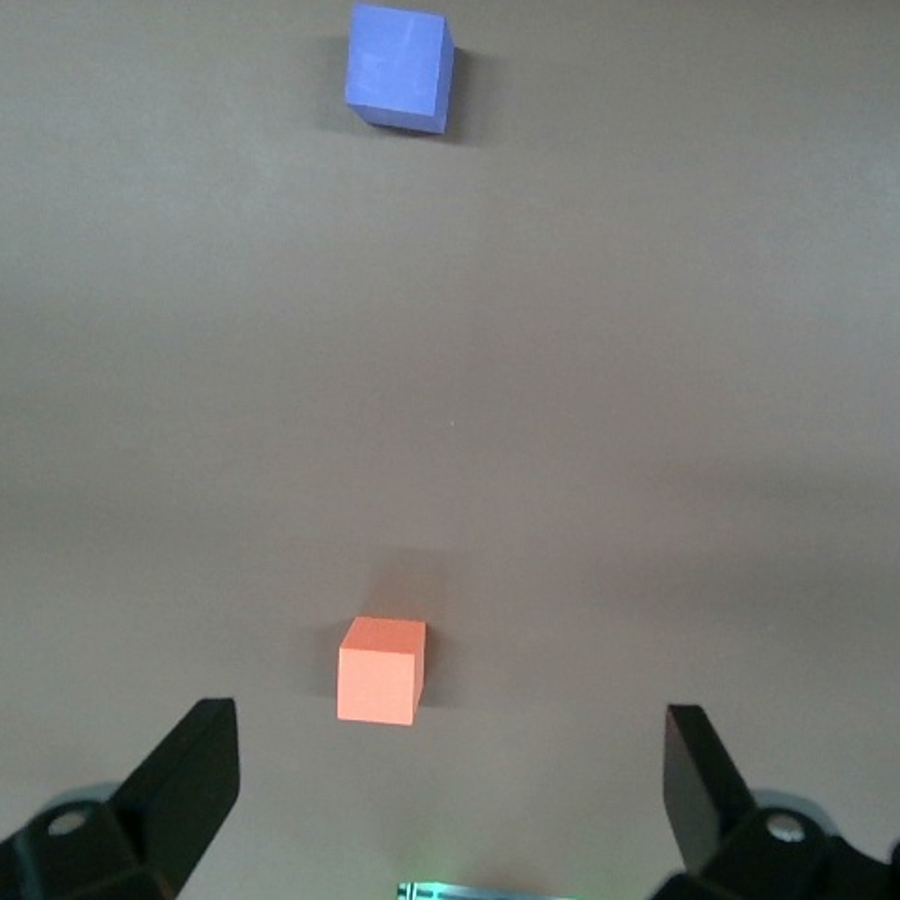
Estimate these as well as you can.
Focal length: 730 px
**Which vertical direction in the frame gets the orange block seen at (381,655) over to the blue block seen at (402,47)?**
up

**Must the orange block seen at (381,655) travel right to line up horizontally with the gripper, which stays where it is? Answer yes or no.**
yes

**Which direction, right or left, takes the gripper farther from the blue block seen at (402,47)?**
right

